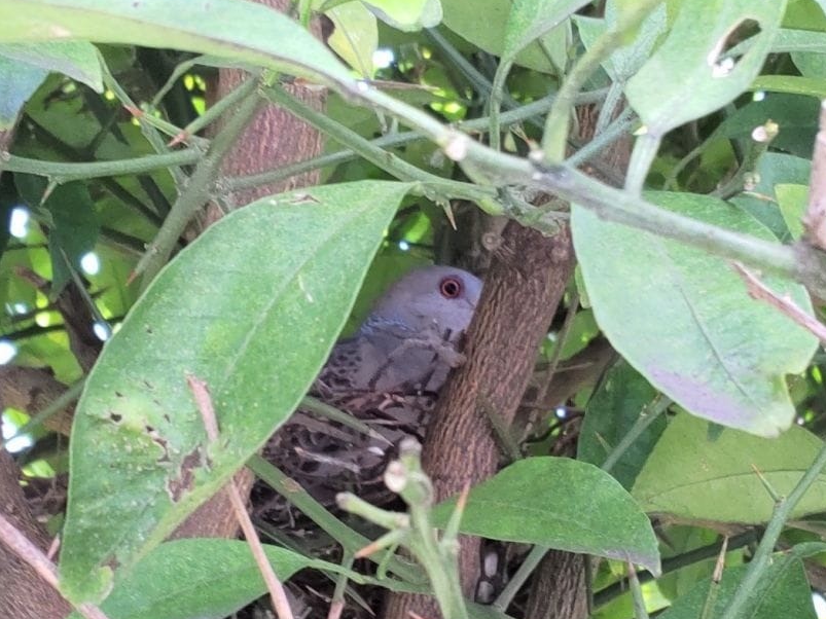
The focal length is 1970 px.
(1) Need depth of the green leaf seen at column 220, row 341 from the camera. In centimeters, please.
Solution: 39.0 cm
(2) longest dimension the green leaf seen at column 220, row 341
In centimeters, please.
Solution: 9.7 cm
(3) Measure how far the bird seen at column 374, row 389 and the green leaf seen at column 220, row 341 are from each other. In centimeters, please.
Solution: 52.8 cm
